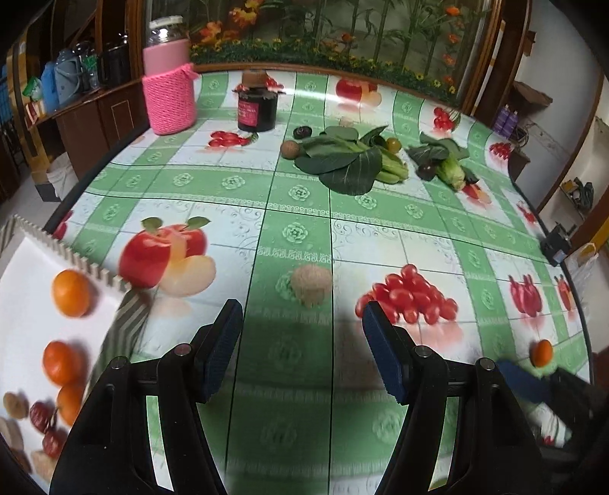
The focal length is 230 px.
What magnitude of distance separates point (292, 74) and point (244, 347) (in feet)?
1.483

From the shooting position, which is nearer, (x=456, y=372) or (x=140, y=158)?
(x=456, y=372)

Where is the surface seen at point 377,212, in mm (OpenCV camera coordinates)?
(75, -36, 225)

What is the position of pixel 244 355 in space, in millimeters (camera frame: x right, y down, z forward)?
(-35, 65, 130)

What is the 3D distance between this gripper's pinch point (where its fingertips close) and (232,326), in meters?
0.043

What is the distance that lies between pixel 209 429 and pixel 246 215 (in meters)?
0.168

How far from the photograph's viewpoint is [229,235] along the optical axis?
18.5cm

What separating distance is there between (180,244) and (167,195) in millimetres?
69

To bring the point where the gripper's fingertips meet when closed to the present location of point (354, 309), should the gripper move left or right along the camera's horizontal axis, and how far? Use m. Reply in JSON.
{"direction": "right", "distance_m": 0.037}

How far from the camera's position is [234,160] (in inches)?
9.88

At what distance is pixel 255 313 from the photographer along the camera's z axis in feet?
0.486

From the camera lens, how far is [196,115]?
33.8 centimetres

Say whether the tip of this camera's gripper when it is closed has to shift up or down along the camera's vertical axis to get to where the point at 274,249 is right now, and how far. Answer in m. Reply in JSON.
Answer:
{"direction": "up", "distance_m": 0.034}

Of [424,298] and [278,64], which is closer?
[424,298]

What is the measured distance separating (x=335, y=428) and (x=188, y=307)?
12.3 centimetres

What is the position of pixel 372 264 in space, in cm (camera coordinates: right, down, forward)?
(5.7, 1.3, 18.5)

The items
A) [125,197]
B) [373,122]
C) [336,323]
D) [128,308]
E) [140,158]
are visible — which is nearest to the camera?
[128,308]

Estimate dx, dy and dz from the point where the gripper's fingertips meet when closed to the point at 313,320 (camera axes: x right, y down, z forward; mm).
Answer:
(8, 12, 20)

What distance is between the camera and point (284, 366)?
5.09 inches

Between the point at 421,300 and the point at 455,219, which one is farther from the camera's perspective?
the point at 455,219

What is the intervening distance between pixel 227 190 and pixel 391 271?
169 millimetres

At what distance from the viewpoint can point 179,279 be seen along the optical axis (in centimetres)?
15.4

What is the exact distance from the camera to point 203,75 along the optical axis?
1.161 feet

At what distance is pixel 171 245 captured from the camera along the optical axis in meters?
0.171

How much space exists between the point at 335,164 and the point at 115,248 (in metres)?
0.232

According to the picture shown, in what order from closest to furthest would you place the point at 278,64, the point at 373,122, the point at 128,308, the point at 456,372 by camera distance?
the point at 456,372
the point at 128,308
the point at 373,122
the point at 278,64

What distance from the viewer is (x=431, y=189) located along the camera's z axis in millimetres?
277
